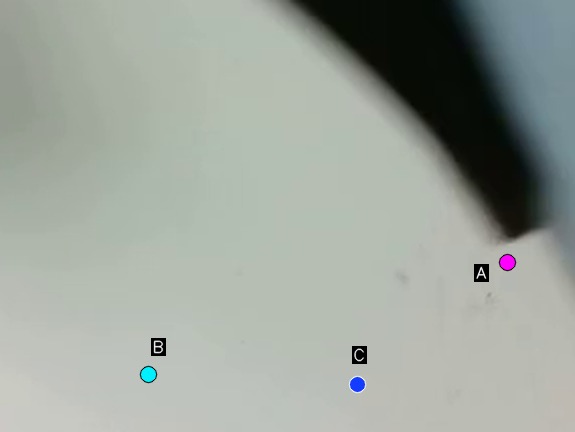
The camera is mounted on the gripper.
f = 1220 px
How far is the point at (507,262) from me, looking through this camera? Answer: 454 millimetres
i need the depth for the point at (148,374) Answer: 471 millimetres
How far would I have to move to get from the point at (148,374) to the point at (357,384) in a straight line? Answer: 81 millimetres
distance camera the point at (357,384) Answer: 449 millimetres
